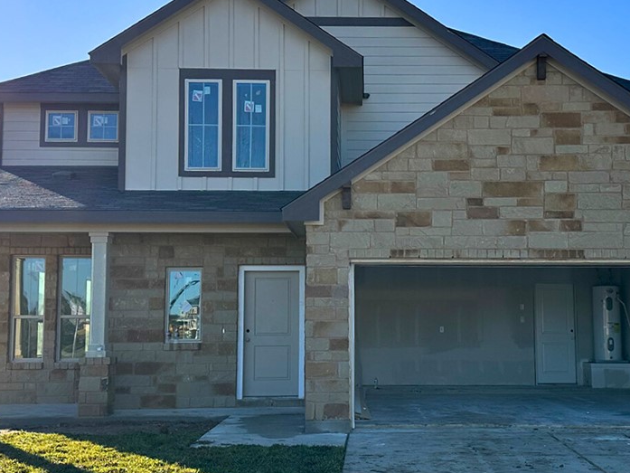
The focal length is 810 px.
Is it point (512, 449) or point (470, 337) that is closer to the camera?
point (512, 449)

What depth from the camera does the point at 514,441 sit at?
911 cm

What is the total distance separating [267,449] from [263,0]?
23.5 feet

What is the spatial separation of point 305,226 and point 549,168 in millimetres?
3077

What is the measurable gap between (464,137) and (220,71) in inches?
181

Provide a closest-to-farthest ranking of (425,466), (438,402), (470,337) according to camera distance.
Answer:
(425,466)
(438,402)
(470,337)

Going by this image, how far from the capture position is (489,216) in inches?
385

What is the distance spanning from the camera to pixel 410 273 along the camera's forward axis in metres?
15.2

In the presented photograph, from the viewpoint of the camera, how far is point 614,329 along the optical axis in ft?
48.5

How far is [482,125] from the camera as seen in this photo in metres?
9.86

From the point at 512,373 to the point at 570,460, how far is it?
708cm

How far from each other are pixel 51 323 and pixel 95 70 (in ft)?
15.6

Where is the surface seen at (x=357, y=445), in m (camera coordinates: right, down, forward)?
(0.47, 2.29, 8.89)

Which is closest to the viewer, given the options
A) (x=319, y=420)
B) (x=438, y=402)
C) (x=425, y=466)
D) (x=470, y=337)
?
(x=425, y=466)

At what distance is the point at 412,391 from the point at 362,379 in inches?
36.9

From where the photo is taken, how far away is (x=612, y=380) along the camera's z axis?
14.6 metres

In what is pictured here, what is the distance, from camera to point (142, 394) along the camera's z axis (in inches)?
479

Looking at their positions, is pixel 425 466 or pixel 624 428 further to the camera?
pixel 624 428

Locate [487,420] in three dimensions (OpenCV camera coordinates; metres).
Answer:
(2.28, 2.42, 10.62)

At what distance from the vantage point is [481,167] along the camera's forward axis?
9.82 m

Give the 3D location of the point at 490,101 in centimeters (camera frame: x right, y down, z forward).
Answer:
(215, -165, 989)

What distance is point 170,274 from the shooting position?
492 inches

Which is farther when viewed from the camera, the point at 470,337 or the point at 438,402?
the point at 470,337
